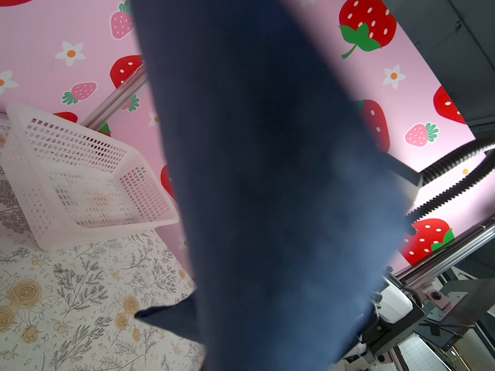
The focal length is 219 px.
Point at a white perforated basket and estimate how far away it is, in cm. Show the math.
Pixel: (73, 169)
Opposite edges: (17, 199), (131, 146)
Size in pixels = √((131 − 17)² + (199 − 146)²) = 126 px
Physical size ≈ 30.5 cm
Distance from the camera = focal length × physical size ÷ size in pixels = 219 × 30.5 ÷ 126 = 53.0 cm
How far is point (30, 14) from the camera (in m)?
0.40
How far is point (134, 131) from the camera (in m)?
0.73
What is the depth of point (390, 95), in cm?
65.4
